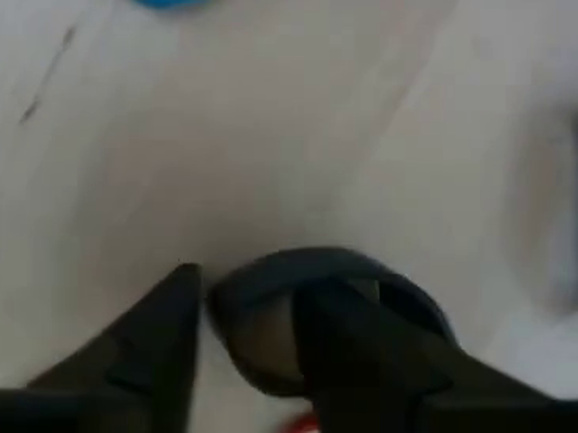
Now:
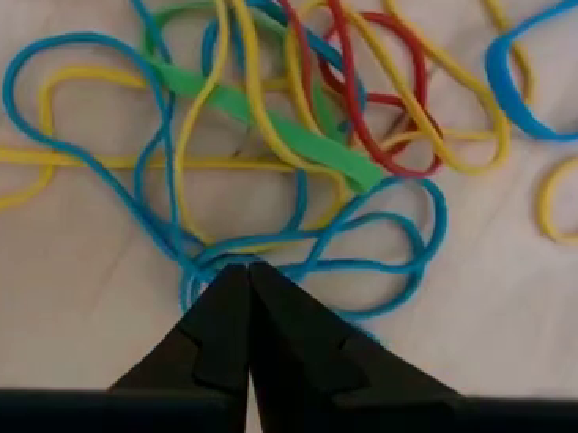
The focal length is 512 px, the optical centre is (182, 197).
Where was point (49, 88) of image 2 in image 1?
out of view
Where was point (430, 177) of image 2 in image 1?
out of view
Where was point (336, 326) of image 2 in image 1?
on the gripper
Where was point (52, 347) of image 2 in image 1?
out of view
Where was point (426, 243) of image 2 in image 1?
out of view
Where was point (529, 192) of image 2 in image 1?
out of view
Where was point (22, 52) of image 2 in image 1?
out of view
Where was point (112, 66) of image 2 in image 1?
out of view
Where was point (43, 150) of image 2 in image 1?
out of view
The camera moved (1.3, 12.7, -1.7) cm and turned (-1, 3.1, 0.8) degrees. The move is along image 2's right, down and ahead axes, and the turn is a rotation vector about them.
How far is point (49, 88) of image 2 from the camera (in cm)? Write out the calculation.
Same point in image 1: out of view, so can't triangulate
Depth ~ 13.0 cm
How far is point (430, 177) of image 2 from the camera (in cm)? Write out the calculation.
Same point in image 1: out of view, so can't triangulate
Depth ~ 15.1 cm
